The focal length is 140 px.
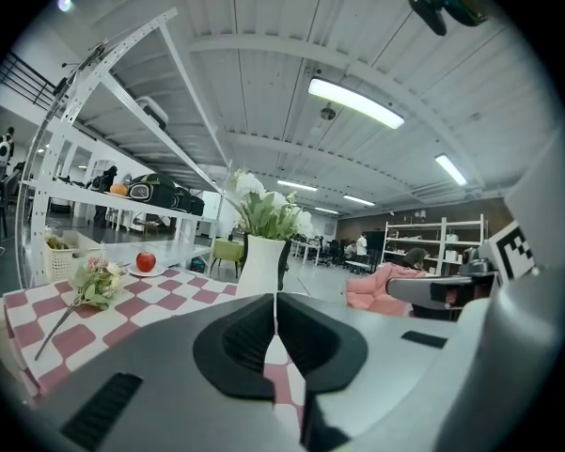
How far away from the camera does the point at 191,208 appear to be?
1.49 metres

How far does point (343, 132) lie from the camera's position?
213.0cm

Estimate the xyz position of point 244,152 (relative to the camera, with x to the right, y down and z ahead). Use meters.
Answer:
(-0.952, -1.899, 3.339)

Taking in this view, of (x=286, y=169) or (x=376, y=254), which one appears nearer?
(x=286, y=169)

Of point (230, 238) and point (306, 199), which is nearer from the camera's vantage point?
point (230, 238)

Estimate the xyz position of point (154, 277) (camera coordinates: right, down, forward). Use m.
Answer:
(-0.468, 0.193, 0.390)

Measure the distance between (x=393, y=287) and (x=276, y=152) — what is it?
11.746 feet

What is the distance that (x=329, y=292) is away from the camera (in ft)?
8.63

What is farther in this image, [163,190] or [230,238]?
[230,238]

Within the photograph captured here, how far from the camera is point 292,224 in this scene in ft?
0.87

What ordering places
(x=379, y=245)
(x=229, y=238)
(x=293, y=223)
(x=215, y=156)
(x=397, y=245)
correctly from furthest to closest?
1. (x=379, y=245)
2. (x=397, y=245)
3. (x=229, y=238)
4. (x=215, y=156)
5. (x=293, y=223)

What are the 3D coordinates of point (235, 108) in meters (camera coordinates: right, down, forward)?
(-0.754, -1.963, 1.879)

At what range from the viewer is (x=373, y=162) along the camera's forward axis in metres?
2.77

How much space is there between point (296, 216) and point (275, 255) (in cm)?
8.6

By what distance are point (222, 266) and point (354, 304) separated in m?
2.93

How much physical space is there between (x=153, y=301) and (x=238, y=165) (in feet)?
14.98

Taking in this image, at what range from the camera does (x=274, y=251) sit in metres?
0.27

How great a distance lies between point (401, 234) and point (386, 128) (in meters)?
3.58

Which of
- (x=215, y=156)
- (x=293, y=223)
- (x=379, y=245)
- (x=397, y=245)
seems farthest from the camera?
(x=379, y=245)

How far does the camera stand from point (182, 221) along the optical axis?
1.89 metres

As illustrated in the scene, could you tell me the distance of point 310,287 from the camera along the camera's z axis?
2808 mm

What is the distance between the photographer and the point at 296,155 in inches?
126.29

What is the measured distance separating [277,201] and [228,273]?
302.0cm
